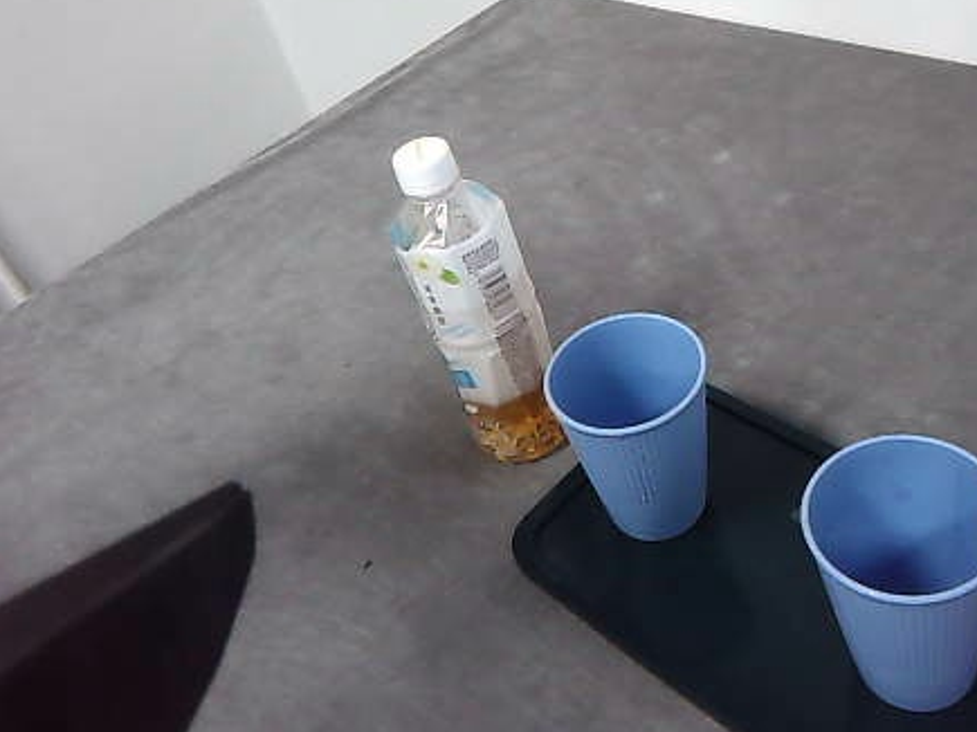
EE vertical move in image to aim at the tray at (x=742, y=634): down
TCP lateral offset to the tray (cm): right by 5.8
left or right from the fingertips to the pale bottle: left
